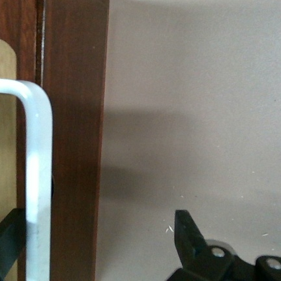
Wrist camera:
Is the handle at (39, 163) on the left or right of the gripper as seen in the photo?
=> left
